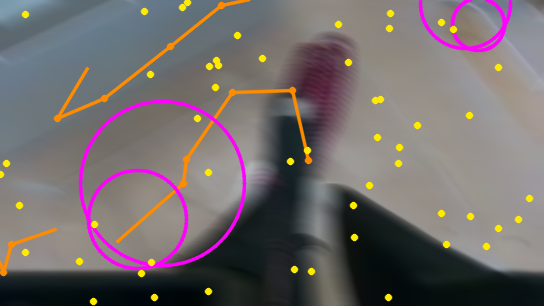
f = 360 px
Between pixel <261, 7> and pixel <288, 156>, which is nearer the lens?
pixel <288, 156>
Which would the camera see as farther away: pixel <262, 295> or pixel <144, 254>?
pixel <144, 254>
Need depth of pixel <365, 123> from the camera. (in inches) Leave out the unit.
7.0
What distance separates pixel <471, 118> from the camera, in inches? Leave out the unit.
7.2
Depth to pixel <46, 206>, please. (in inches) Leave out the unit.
6.3
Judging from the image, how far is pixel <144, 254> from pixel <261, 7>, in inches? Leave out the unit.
4.8
